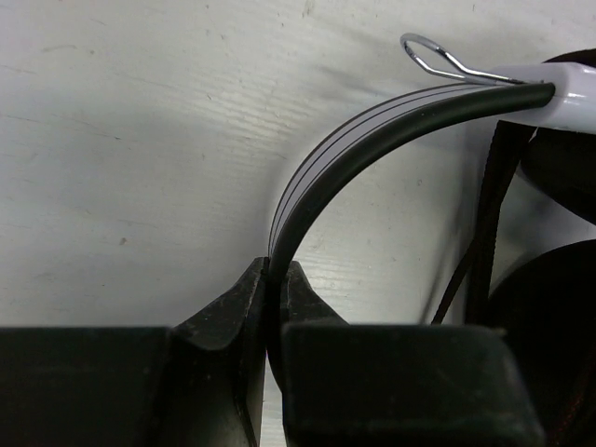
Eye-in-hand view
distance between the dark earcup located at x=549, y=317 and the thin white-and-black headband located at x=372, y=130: 12.7 cm
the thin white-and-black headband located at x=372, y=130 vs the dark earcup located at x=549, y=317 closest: the thin white-and-black headband
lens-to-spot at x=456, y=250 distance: 18.5 cm
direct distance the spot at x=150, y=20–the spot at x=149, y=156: 4.9 cm
